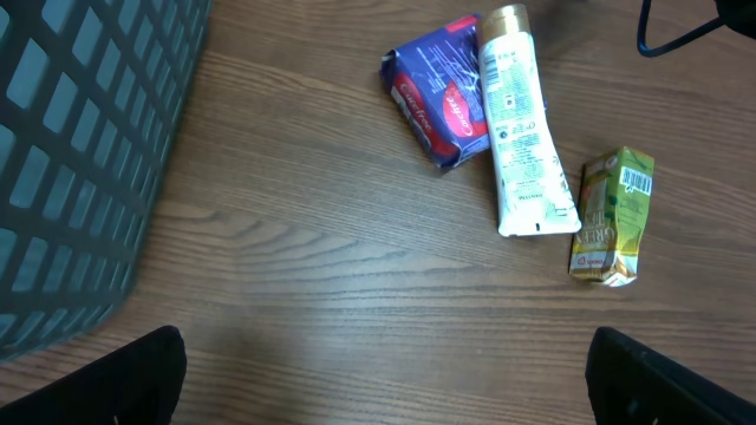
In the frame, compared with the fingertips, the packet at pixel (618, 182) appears higher.
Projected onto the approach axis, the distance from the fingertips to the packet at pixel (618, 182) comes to 0.279 metres.
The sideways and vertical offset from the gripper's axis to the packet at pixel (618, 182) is 0.235 metres right and 0.065 metres down.
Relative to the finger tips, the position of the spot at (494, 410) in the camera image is lower.
